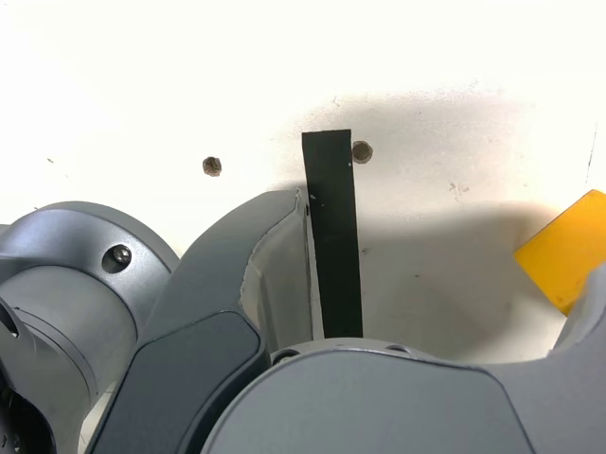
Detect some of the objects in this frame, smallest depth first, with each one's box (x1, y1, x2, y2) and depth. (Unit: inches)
yellow block: [515, 190, 606, 315], 5.5 in
black strip: [302, 130, 363, 338], 6.1 in

